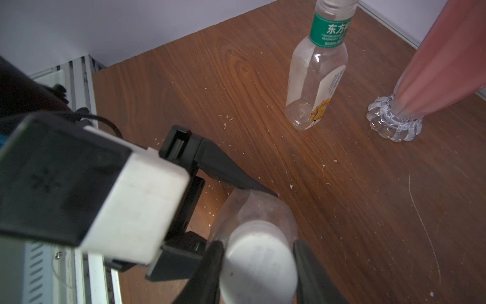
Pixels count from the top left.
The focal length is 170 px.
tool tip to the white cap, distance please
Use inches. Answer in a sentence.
The gap is 0.8 inches.
